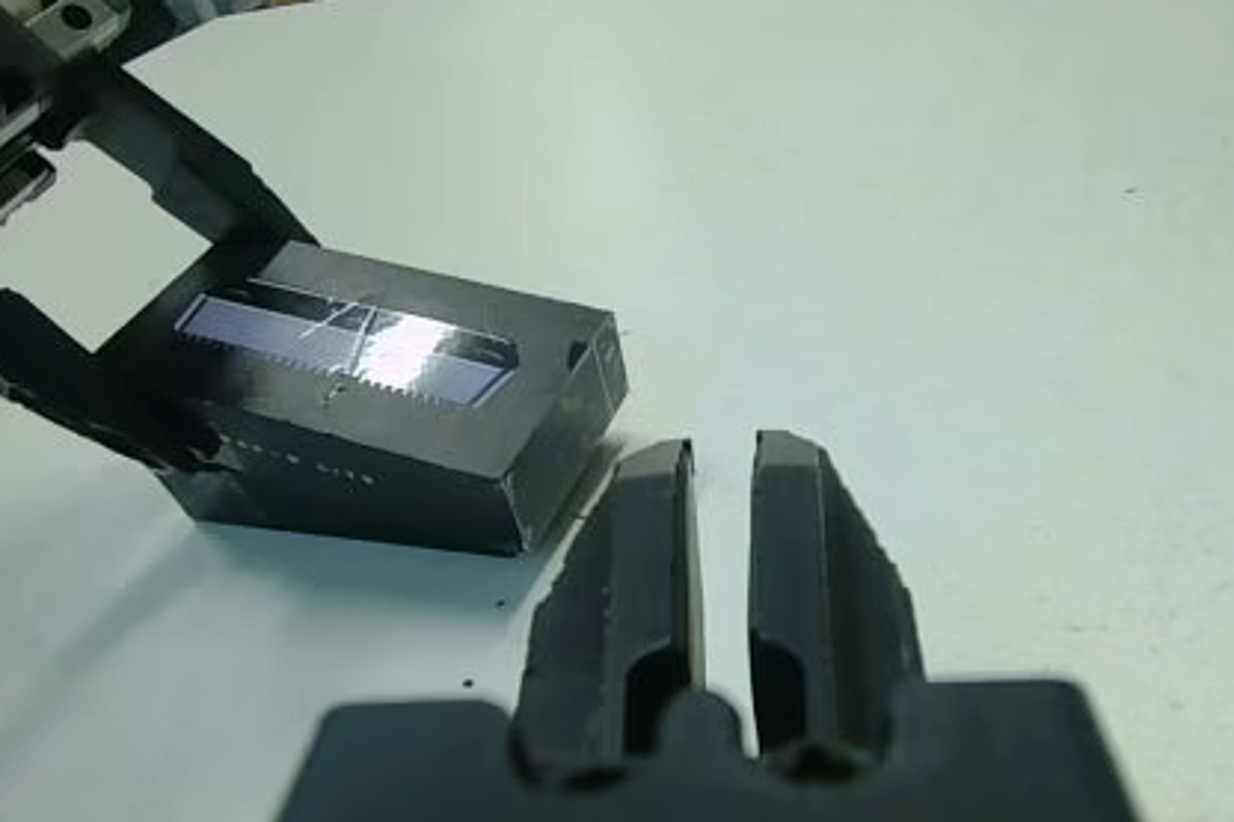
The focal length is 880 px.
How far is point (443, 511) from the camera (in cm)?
20.0
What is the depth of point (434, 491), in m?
0.197
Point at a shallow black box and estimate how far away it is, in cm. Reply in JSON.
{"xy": [387, 402], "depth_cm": 20.1}
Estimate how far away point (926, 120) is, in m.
0.331
